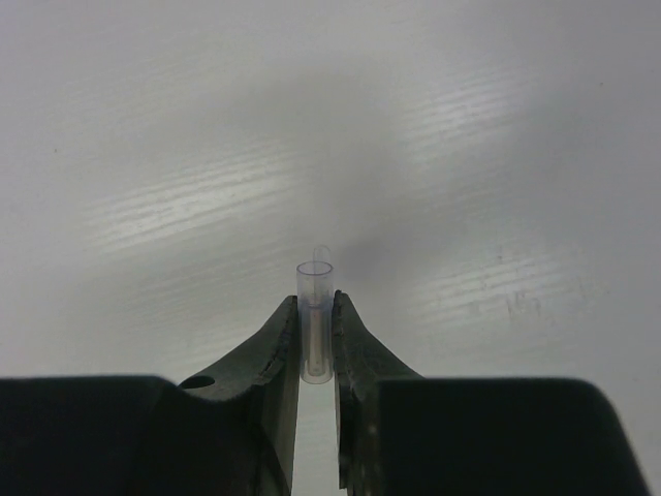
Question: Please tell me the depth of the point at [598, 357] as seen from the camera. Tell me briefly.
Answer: I'd estimate 181mm.

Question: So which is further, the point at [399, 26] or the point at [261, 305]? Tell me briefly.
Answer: The point at [261, 305], it's more distant.

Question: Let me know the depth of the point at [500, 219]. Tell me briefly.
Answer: The depth is 168mm.

